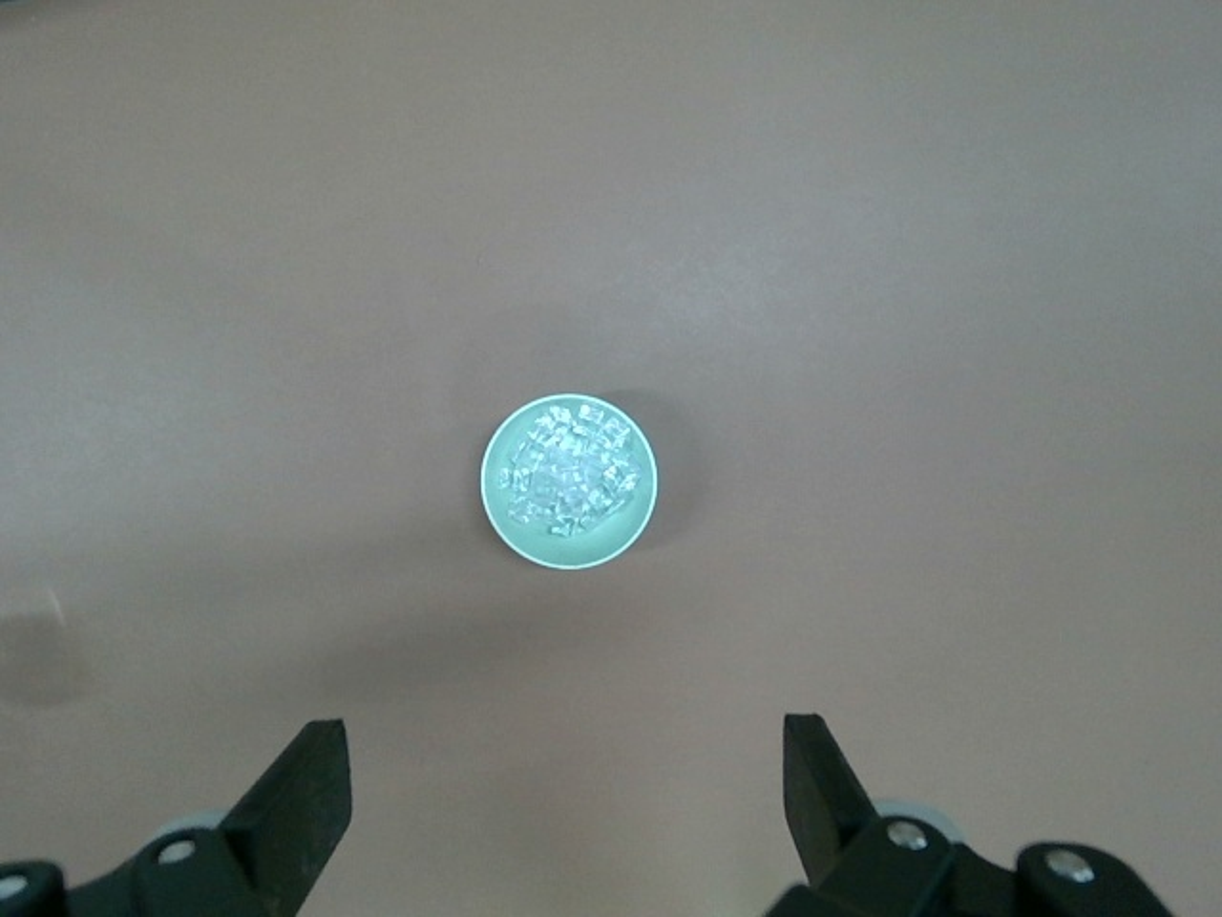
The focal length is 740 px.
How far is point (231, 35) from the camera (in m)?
0.578
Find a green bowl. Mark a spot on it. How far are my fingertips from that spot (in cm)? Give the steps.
Where the fingertips would meet: at (566, 730), depth ≈ 16.4 cm
Green bowl: at (579, 553), depth ≈ 58.8 cm
Ahead = object depth - fingertip depth = 58.8 - 16.4 = 42.4 cm
Right of the fingertips ≈ -1.8 cm
Down from the fingertips ≈ 1.3 cm
Distance = sqrt(ahead^2 + right^2 + down^2) = sqrt(42.4^2 + (-1.8)^2 + 1.3^2) = 42.5 cm
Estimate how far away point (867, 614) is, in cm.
62.5
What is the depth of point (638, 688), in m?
0.634
